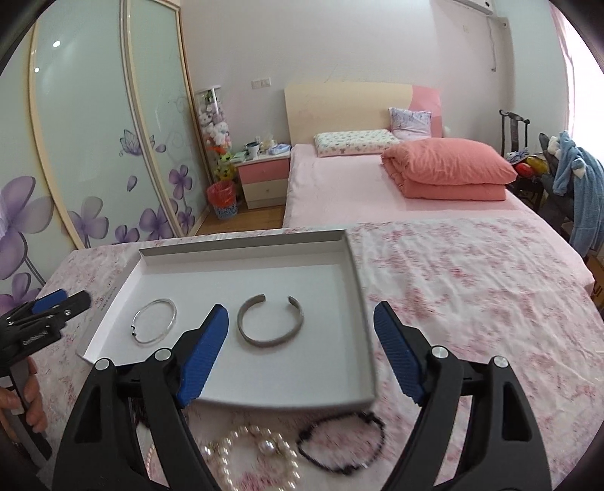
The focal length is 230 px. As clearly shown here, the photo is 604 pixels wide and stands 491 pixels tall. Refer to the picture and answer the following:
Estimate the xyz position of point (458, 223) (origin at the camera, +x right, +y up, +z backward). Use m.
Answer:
(0.267, 0.038, -0.332)

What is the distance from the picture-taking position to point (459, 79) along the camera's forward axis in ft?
4.984

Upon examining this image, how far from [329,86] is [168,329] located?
2128 millimetres

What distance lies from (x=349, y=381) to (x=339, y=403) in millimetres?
45

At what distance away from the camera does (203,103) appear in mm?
1667

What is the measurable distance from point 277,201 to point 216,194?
53.6cm

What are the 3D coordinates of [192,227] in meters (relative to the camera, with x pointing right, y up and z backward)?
(-0.942, 0.152, -1.854)

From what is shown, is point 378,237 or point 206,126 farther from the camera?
point 206,126

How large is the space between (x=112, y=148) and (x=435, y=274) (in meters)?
1.541

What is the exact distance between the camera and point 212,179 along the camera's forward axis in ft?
7.362

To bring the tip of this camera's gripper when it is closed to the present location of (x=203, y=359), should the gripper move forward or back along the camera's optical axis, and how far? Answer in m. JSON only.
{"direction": "back", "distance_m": 0.049}

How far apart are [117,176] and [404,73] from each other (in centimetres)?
245.4

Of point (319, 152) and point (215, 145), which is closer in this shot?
point (319, 152)

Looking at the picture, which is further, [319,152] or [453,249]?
[319,152]

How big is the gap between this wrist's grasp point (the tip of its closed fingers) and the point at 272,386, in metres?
0.099

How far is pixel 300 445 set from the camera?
0.421ft

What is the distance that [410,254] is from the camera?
0.943 ft

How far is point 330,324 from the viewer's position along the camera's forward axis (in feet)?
0.723

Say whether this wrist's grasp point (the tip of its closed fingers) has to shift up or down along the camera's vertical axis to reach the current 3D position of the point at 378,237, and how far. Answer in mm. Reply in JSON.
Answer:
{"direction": "up", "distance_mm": 48}

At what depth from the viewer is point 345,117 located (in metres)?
1.836

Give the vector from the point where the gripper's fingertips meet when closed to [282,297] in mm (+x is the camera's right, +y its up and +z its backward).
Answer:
(-22, -22, -127)

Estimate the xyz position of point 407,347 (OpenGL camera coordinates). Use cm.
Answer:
(4.0, -3.9, -7.6)

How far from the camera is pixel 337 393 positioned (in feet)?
0.528

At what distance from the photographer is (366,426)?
13.5 centimetres

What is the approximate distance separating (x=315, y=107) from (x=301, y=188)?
1059 millimetres
